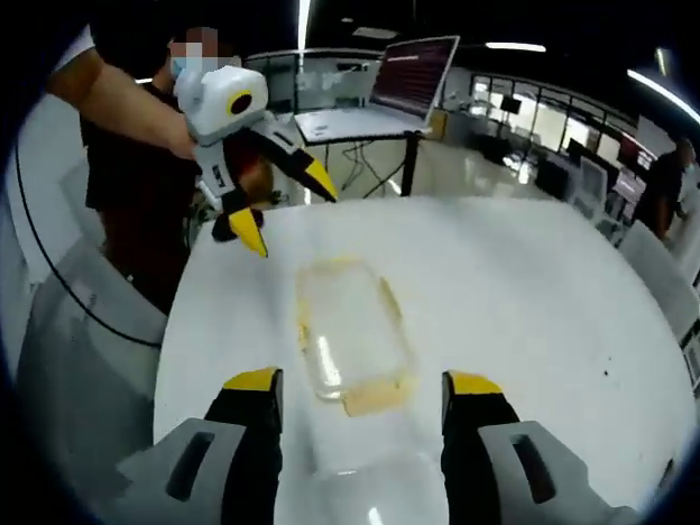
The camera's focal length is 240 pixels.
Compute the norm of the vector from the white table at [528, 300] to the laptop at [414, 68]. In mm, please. about 567 mm
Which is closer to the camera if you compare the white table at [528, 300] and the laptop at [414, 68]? the white table
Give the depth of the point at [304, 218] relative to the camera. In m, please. about 0.429 m
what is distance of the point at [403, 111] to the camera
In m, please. about 0.479 m
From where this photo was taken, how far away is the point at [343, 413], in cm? about 18.5 cm
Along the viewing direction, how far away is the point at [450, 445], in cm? about 6.1 cm
